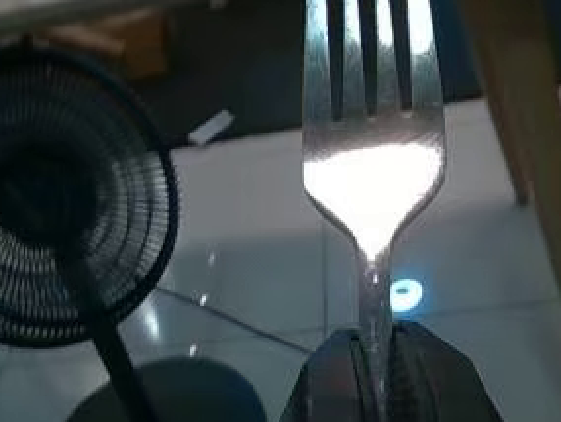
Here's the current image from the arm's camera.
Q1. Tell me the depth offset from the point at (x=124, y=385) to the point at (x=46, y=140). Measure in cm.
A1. approximately -19 cm

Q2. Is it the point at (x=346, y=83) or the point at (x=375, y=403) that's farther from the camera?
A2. the point at (x=346, y=83)

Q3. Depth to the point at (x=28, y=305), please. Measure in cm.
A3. approximately 93 cm

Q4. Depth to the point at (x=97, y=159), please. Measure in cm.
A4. approximately 90 cm

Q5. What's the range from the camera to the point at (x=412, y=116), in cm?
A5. approximately 13 cm

